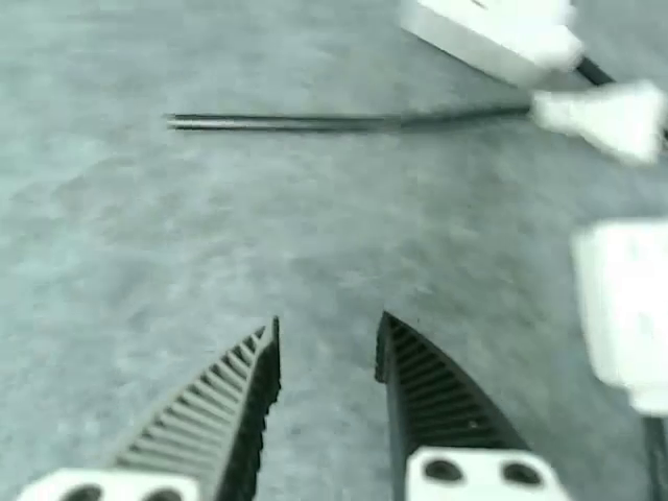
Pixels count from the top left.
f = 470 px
Relative to the camera, the white plug located at (616, 117) sits at a depth of 5.1 inches.
The range from the camera to the spot at (251, 260) is 5.3 inches.
Of the spot at (220, 297) and the spot at (425, 380), the one nearer the lens is the spot at (425, 380).
Measured in 3D, the distance from the spot at (530, 130) to the white plug located at (616, 117) is 0.9 inches.
The distance from the camera to the spot at (29, 258) is 5.4 inches.
Relative to the camera, the spot at (529, 142) sits at a depth of 5.3 inches.
The camera is separated from the spot at (220, 307) by 5.2 inches.
The spot at (220, 307) and the spot at (251, 260) are 0.6 inches apart.
